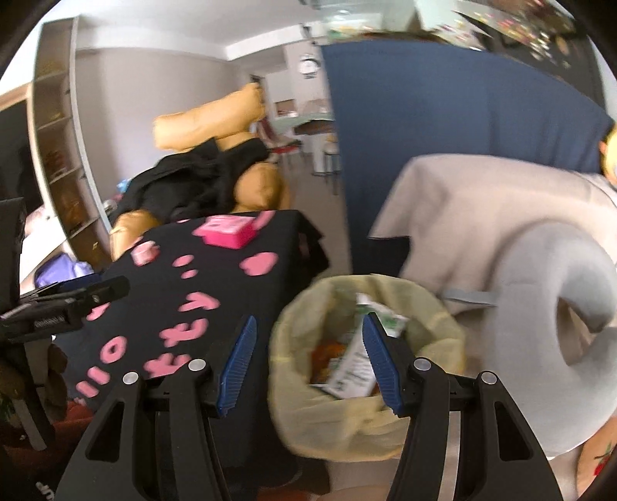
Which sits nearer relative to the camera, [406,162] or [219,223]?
[406,162]

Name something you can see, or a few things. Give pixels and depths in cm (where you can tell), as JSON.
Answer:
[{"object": "yellow bag", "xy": [432, 305], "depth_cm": 27.5}, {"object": "grey neck pillow", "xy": [559, 301]}, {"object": "pink box", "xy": [228, 231], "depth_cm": 49.1}]

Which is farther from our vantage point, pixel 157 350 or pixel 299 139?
pixel 299 139

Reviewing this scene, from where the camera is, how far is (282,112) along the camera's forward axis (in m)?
5.067

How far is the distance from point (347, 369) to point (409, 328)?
114 millimetres

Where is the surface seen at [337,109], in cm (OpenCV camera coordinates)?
(5.9, -31.1, 42.2)

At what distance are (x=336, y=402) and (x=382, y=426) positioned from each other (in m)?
0.051

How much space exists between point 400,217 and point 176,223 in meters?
0.663

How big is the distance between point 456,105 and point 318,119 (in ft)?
7.076

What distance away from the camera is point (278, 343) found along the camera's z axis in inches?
10.65

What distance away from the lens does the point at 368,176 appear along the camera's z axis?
495 millimetres

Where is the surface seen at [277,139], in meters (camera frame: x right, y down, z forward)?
(-0.495, -1.860, 3.359)

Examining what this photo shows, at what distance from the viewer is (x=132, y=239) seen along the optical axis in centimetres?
72.6

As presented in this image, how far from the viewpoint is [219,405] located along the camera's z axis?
63 mm

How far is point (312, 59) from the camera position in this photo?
10.307 ft

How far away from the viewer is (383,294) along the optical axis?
1.124ft

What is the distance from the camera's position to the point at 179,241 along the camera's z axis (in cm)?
58.6

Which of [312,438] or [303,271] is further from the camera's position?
[303,271]
